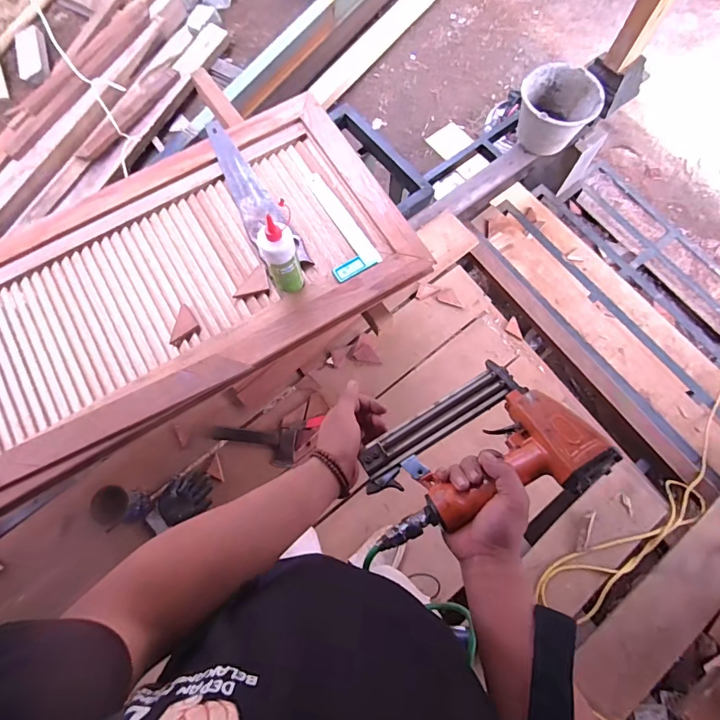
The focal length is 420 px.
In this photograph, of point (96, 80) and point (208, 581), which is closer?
point (208, 581)

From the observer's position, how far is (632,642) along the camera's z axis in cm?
118.7

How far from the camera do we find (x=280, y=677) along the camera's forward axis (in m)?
0.225

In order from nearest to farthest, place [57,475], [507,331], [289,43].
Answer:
[57,475] → [507,331] → [289,43]

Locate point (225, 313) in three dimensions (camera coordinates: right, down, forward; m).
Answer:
(-0.307, -0.107, 0.951)

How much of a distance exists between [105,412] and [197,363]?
21.3 cm

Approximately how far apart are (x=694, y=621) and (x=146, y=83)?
3.269 meters

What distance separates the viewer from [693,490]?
1312mm

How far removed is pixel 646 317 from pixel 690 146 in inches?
41.06

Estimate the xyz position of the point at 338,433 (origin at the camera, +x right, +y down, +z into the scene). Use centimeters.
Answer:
(-2.4, 8.4, 48.1)

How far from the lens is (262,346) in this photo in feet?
2.976

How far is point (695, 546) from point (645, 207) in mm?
1592

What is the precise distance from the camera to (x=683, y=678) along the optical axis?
5.642 ft

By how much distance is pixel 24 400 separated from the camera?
35.86 inches

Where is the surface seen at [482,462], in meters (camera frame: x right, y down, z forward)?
(0.132, 0.111, 0.453)

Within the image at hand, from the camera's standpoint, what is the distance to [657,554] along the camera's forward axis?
123.7cm

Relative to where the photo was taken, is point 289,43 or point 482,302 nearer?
point 482,302

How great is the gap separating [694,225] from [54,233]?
8.479ft

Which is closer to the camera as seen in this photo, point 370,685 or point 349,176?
point 370,685

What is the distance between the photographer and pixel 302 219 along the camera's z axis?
999mm

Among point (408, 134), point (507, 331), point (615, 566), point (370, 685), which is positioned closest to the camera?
point (370, 685)

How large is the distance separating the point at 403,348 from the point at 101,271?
0.894 meters

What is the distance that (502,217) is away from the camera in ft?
5.805
